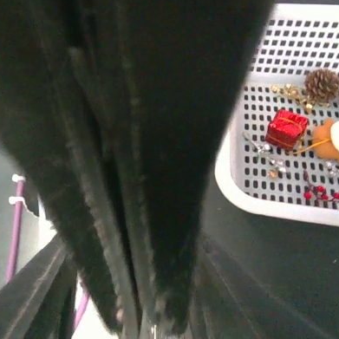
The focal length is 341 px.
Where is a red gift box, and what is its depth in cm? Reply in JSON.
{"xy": [286, 129], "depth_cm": 40.1}
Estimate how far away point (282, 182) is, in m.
0.404
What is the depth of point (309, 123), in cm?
44.2
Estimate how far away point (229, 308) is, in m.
0.059
